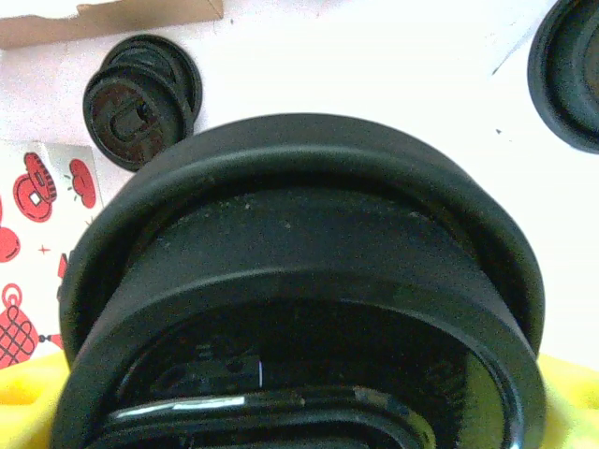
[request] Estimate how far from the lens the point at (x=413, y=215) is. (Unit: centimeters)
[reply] The depth is 6.4 centimeters.
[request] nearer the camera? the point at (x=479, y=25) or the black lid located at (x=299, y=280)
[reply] Pretty sure it's the black lid located at (x=299, y=280).
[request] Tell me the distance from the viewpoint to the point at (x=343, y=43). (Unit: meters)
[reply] 0.288 meters from the camera.
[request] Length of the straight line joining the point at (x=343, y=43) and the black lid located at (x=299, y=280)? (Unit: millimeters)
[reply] 285 millimeters or so.
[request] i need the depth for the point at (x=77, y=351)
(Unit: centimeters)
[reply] The point at (x=77, y=351) sits about 7.7 centimeters away.
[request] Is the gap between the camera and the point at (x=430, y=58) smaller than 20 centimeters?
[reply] no
